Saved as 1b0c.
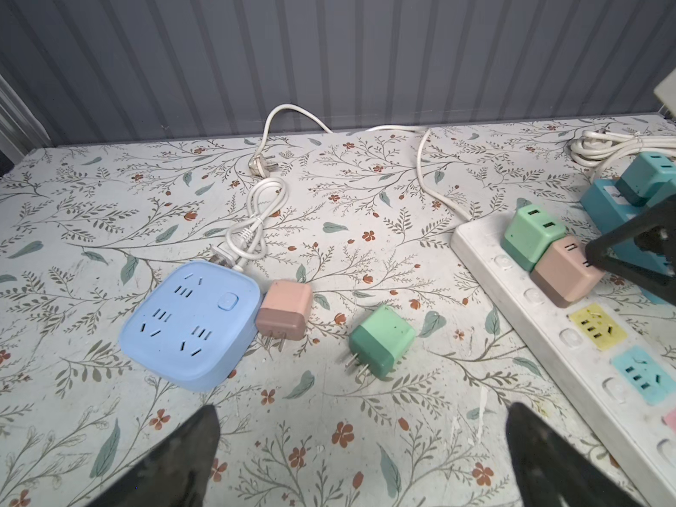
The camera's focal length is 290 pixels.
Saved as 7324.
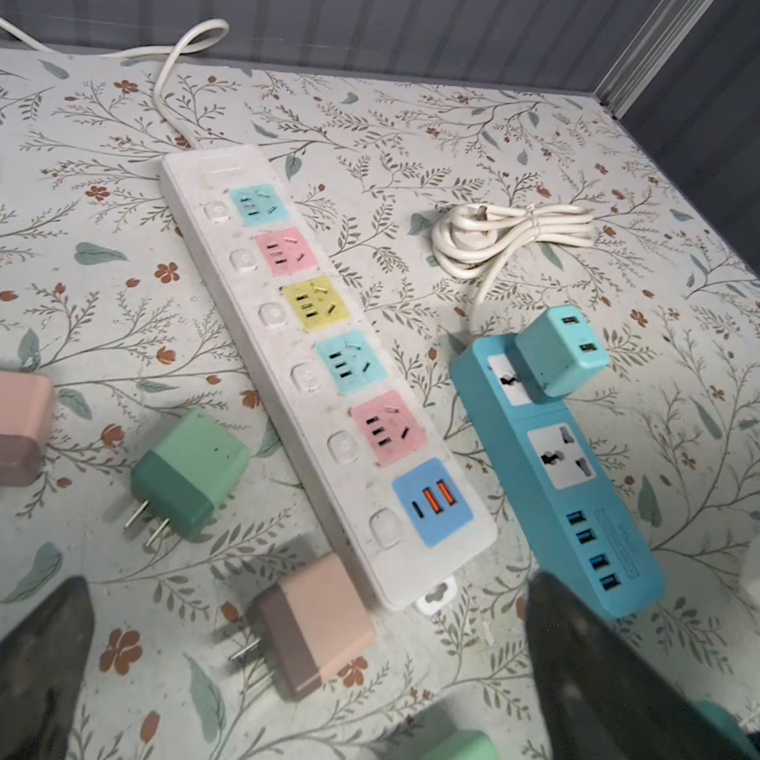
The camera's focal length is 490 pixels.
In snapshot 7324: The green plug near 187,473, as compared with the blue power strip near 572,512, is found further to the left in the image.
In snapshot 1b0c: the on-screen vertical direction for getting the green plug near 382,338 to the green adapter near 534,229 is up
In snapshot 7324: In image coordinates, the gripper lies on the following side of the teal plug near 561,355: left.
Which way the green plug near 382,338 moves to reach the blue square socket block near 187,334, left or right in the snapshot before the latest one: left.
